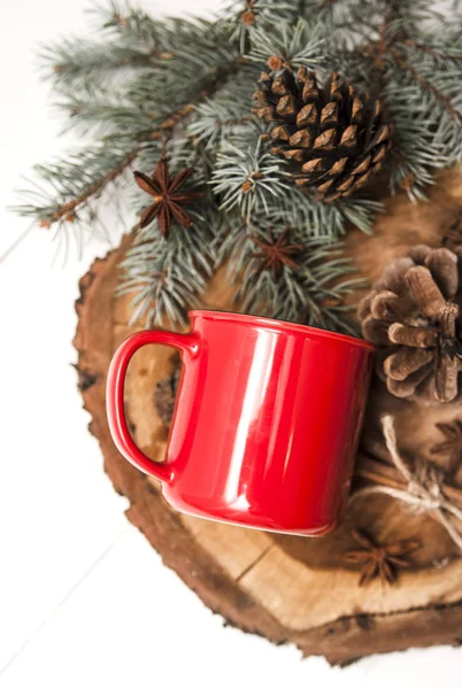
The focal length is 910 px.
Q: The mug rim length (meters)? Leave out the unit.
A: 0.080
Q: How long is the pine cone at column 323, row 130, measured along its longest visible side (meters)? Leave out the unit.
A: 0.065
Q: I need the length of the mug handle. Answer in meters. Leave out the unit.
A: 0.060
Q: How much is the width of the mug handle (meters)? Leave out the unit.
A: 0.038
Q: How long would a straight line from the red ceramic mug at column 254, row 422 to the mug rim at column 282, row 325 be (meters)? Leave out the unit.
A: 0.044
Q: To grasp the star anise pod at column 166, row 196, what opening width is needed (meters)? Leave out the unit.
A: 0.029
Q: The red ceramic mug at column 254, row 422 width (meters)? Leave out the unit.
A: 0.090
